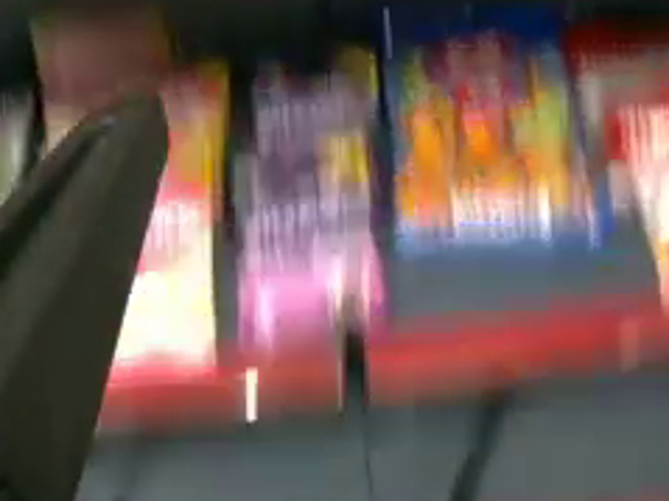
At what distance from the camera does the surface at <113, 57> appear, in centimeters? Roughly 79.6 cm.
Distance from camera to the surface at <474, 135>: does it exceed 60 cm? Yes.
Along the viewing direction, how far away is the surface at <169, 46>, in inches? Roughly 31.6 in.
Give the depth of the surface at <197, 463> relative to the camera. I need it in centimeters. Roughly 103.9 cm.
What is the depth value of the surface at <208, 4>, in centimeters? Roughly 77.2 cm.
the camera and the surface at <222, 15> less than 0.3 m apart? No.
